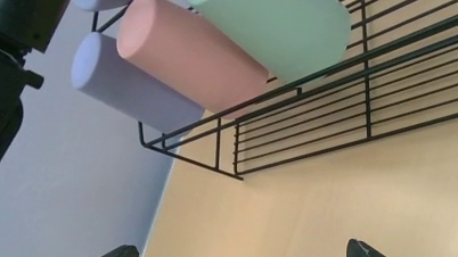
If something is placed just left of the sage green cup at pixel 284,21 in the picture, is it on the side of the sage green cup at pixel 284,21 that faces the pink cup at pixel 165,40?
Yes
Along the camera's left-right direction, which way would the pink cup at pixel 165,40 have to move to get farther from the sage green cup at pixel 284,21: right or left?
Left
